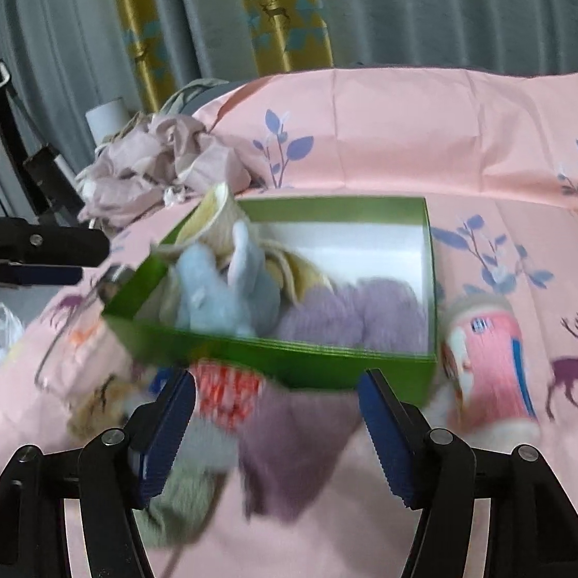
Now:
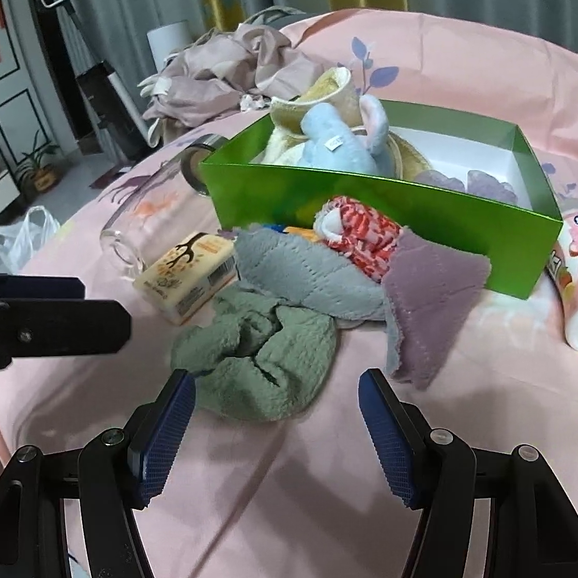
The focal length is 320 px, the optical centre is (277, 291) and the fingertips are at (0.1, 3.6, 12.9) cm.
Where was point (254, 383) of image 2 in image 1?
[144, 526]
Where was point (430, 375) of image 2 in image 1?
[295, 513]
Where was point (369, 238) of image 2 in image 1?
[225, 405]
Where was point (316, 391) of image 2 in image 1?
[200, 524]
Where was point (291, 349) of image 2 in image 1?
[177, 492]
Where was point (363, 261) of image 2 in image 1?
[220, 427]
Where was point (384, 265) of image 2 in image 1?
[240, 429]
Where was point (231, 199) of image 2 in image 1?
[133, 343]
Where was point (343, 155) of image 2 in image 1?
[208, 310]
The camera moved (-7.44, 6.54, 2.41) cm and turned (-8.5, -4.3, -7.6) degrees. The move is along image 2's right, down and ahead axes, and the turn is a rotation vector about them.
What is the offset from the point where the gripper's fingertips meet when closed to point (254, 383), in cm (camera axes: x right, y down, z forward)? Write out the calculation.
Same point in image 1: (144, 526)
Lens distortion: too large to triangulate
Estimated depth: about 14.2 cm
Right of the camera = (x - centre x) * depth / focal length = (254 - 277) * 14.2 / 320 = -1.0 cm
Down from the camera = (y - centre y) * depth / focal length = (383 - 291) * 14.2 / 320 = 4.1 cm
Offset = (right, down, depth) - fingertips = (-1.0, 4.1, 14.2) - (0.1, 3.6, 12.9) = (-1.1, 0.5, 1.3) cm
Would closing now pinch that exact spot? maybe
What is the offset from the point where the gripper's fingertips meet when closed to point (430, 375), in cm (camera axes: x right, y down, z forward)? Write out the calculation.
Same point in image 1: (295, 513)
Lens distortion: too large to triangulate
Estimated depth: about 15.3 cm
Right of the camera: about 8.2 cm
Down from the camera: about 4.5 cm
Offset = (right, down, depth) - fingertips = (8.2, 4.5, 15.3) - (0.1, 3.6, 12.9) = (8.1, 0.9, 2.4) cm
Would closing now pinch that exact spot? no
